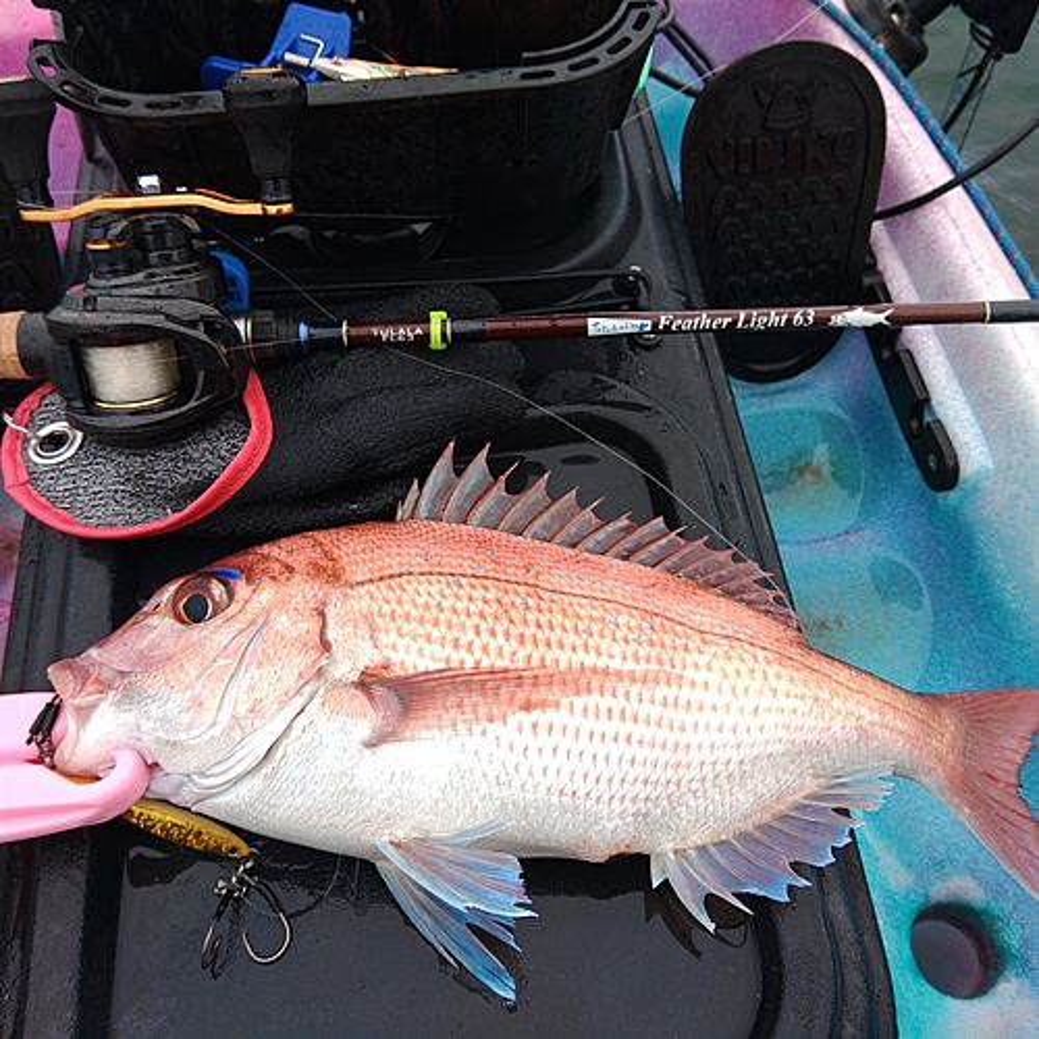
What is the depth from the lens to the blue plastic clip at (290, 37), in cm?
61.8
